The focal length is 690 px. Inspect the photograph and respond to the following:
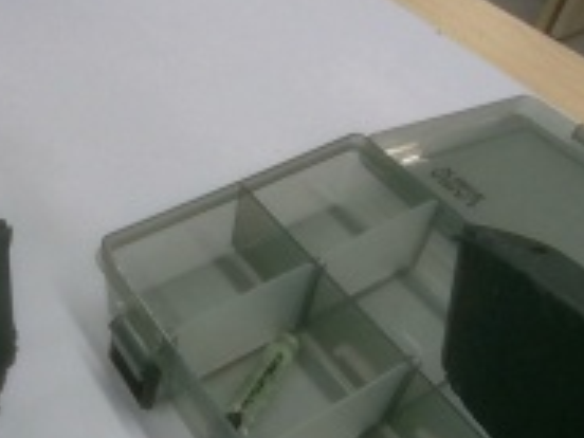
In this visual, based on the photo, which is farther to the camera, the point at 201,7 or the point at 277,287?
the point at 201,7

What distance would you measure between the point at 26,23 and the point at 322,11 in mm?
193

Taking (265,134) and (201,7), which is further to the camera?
(201,7)

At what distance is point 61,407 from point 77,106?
182 millimetres

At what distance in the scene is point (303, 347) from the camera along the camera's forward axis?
10.94 inches

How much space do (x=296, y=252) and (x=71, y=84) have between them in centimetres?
18.9

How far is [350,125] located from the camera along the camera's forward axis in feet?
1.27

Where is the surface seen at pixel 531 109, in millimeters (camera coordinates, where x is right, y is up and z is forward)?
(127, 59, 402)

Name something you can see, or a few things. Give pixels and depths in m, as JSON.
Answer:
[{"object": "box", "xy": [195, 255], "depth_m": 0.290}]

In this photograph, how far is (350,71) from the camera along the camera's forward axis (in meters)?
0.42

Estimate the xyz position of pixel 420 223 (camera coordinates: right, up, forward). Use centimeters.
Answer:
(5.0, -0.2, 29.2)

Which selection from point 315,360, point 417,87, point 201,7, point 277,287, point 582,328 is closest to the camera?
point 582,328

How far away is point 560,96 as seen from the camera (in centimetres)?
46.9

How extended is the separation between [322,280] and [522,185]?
0.15 meters

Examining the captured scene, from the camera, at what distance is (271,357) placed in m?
0.27

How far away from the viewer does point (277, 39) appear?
0.44m

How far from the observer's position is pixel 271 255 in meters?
0.28

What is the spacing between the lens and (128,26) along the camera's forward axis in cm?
42.5
